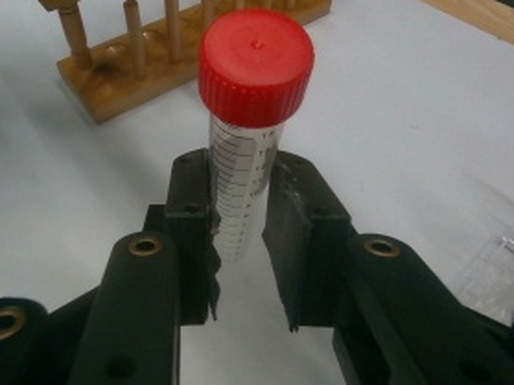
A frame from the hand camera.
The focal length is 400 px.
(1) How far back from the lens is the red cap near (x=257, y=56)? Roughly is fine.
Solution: Approximately 2 in
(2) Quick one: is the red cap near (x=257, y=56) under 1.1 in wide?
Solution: Yes
